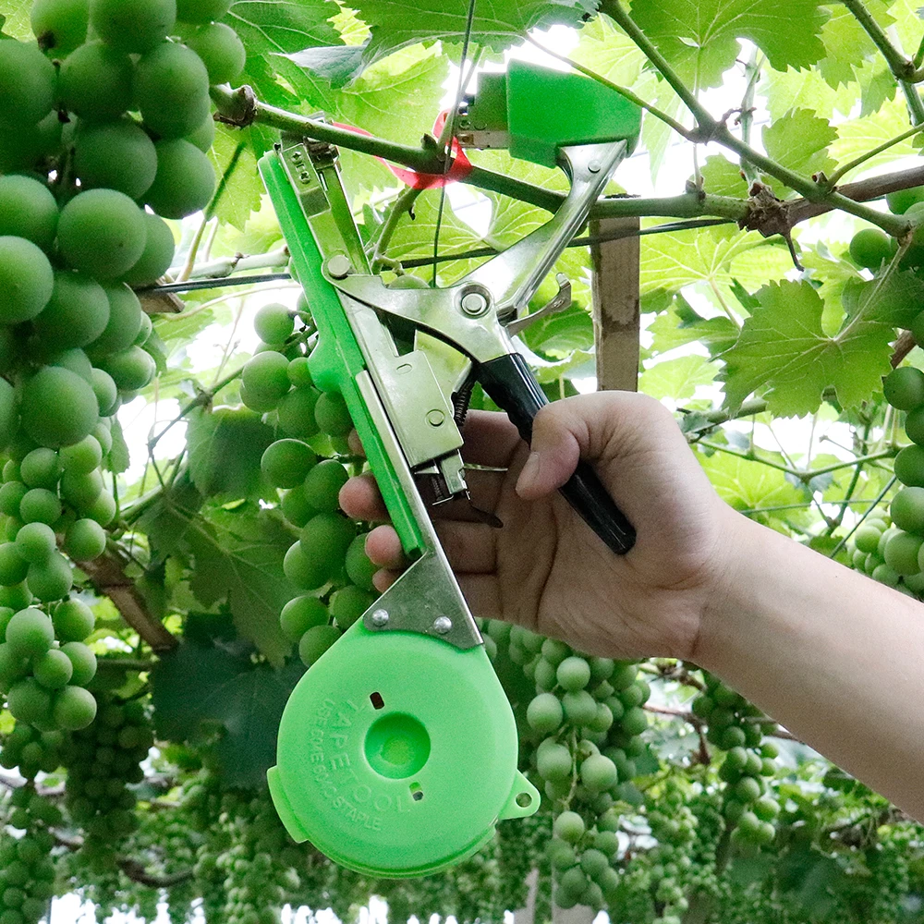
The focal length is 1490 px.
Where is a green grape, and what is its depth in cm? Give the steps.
Pixel: (171, 90)
Opposite edges: (165, 42), (178, 136)
Span in pixels = √((178 - 165)² + (136 - 42)²) = 95 px
True span ≈ 2.8 cm
Depth = focal length · true span / span in pixels = 1490 · 2.8 / 95 = 43.9 cm
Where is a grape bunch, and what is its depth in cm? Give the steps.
Pixel: (308, 487)
Opposite edges: (274, 304), (335, 639)
Span in pixels = √((335 - 274)² + (639 - 304)²) = 341 px
True span ≈ 13.3 cm
Depth = focal length · true span / span in pixels = 1490 · 13.3 / 341 = 58.1 cm
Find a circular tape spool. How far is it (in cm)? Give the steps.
Pixel: (397, 754)
Opposite edges: (277, 758), (516, 752)
Span in pixels = √((516 - 277)² + (758 - 752)²) = 239 px
True span ≈ 7.4 cm
Depth = focal length · true span / span in pixels = 1490 · 7.4 / 239 = 46.1 cm
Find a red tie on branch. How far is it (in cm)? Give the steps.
Pixel: (426, 178)
Opposite edges: (334, 123), (470, 171)
Span in pixels = √((470 - 334)² + (171 - 123)²) = 144 px
True span ≈ 5.6 cm
Depth = focal length · true span / span in pixels = 1490 · 5.6 / 144 = 57.9 cm
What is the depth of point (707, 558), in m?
0.602
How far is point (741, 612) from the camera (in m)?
0.609
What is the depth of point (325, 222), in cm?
51.9
